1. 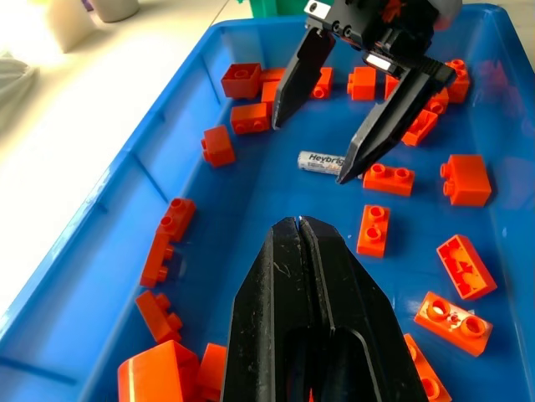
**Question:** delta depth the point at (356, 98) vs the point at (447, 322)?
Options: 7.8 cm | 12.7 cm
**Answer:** 12.7 cm

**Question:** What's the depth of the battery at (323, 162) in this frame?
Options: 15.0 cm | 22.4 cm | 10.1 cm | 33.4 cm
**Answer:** 22.4 cm

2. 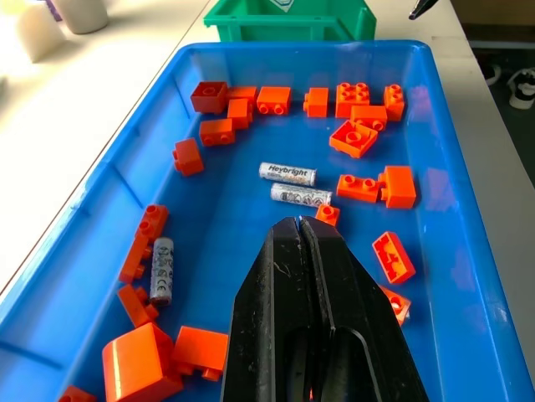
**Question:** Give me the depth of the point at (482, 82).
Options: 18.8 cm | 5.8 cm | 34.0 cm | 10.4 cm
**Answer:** 34.0 cm

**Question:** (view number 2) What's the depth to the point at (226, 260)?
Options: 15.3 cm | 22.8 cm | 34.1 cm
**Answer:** 22.8 cm

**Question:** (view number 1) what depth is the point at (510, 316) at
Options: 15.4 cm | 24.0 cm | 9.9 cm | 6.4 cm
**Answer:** 15.4 cm

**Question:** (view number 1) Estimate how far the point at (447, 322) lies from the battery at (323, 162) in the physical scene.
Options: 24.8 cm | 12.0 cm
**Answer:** 12.0 cm

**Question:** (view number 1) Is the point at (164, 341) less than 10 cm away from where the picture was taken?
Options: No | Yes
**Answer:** No

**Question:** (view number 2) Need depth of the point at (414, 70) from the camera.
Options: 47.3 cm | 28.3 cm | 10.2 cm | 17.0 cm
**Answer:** 28.3 cm

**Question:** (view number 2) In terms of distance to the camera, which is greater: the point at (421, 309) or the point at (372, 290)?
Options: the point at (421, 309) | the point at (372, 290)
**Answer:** the point at (421, 309)

